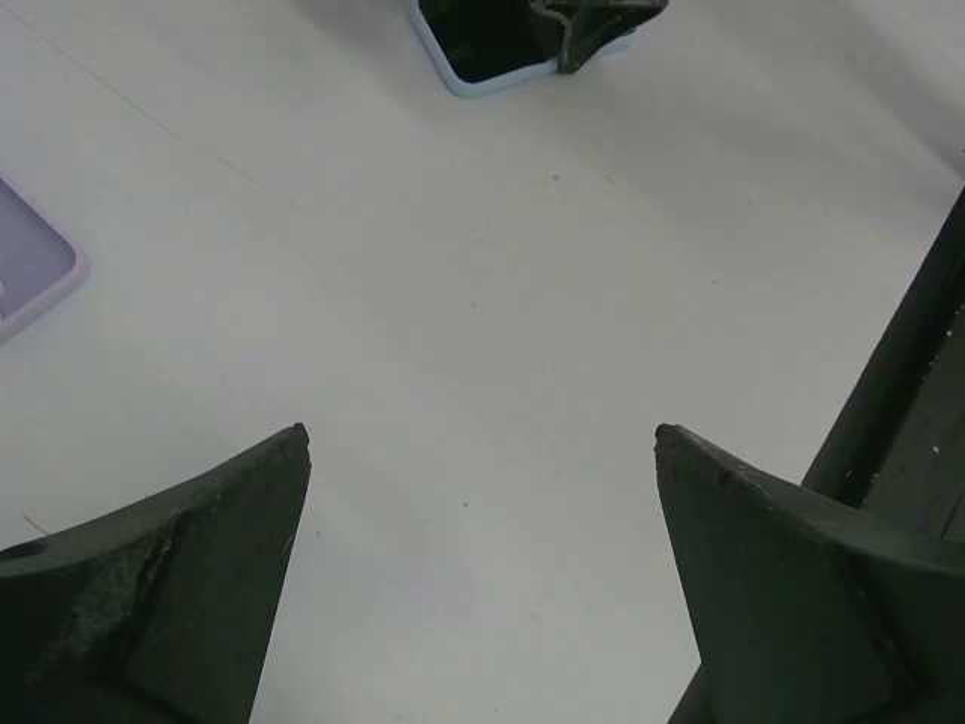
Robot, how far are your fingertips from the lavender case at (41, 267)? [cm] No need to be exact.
27 centimetres
